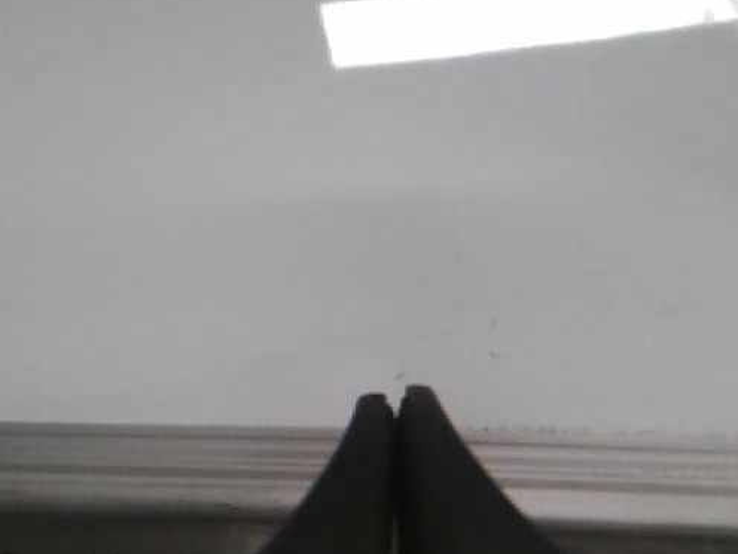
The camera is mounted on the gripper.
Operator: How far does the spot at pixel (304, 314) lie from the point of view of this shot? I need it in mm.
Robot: 189 millimeters
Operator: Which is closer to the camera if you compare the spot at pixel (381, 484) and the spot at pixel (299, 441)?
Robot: the spot at pixel (381, 484)
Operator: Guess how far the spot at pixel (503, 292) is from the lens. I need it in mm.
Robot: 182 millimeters
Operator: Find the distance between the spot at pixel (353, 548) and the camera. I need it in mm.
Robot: 74 millimeters
